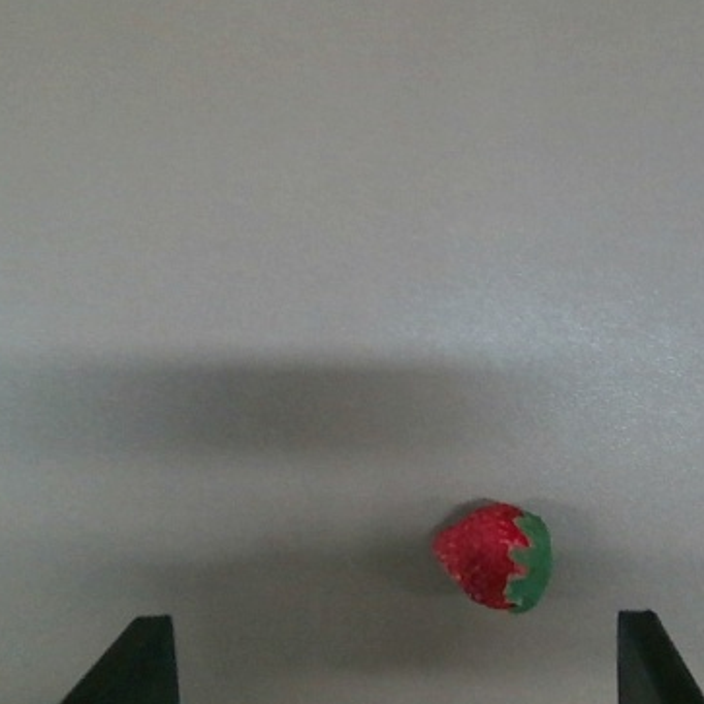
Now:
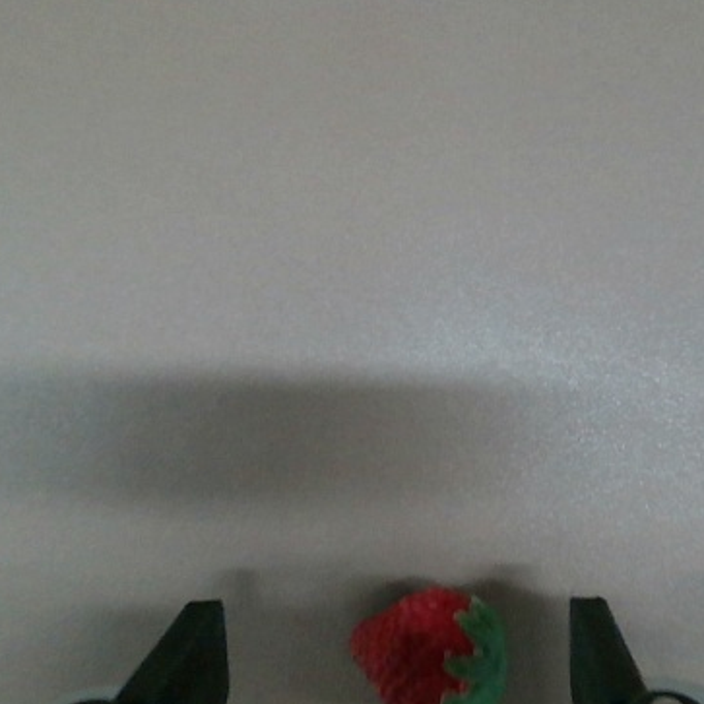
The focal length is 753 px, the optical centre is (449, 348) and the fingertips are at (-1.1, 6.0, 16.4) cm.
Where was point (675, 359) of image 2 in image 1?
[675, 324]
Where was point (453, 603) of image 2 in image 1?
[512, 513]
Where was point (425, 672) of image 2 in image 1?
[494, 561]
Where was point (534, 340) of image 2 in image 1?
[564, 313]
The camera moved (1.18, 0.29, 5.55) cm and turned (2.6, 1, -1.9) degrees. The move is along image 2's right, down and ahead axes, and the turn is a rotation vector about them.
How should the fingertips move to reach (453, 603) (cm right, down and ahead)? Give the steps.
Same point in image 1: (512, 513)
Lens distortion: small
With the camera's turn undone = (512, 513) rotated by (-2.6, -1, 1.9) degrees = (493, 551)
Parallax in y = 551 - 603 = -52 px
Pixels from centre = 551 - 348 = 203 px
Depth = (focal length × move down - pixels from centre × move ahead) / parallax = (753 × 0.29 - 203 × 5.55) / (-52) = (218.37 - 1126.65) / (-52) = -908.28 / (-52) = 17.5 cm
Right of the camera = (x - centre x) × depth / focal length = (453 - 449) × 17.5 / 753 = 0.1 cm
Down from the camera = (y - centre y) × depth / focal length = (603 - 348) × 17.5 / 753 = 5.9 cm
From the fingertips = (right, down, depth) - fingertips = (0.1, 5.9, 17.5) - (-1.1, 6.0, 16.4) = (1.2, -0.1, 1.1) cm
Between the fingers? maybe
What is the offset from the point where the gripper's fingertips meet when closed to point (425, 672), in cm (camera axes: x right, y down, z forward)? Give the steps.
Same point in image 1: (494, 561)
Lens distortion: small
With the camera's turn undone = (494, 561) rotated by (-2.6, -1, 1.9) degrees = (474, 599)
Parallax in y = 599 - 672 = -73 px
Pixels from centre = 599 - 348 = 251 px
Depth = (focal length × move down - pixels from centre × move ahead) / parallax = (753 × 0.29 - 251 × 5.55) / (-73) = (218.37 - 1393.05) / (-73) = -1174.68 / (-73) = 16.1 cm
Right of the camera = (x - centre x) × depth / focal length = (425 - 449) × 16.1 / 753 = -0.5 cm
Down from the camera = (y - centre y) × depth / focal length = (672 - 348) × 16.1 / 753 = 6.9 cm
From the fingertips = (right, down, depth) - fingertips = (-0.5, 6.9, 16.1) - (-1.1, 6.0, 16.4) = (0.6, 0.9, -0.3) cm
Between the fingers? yes
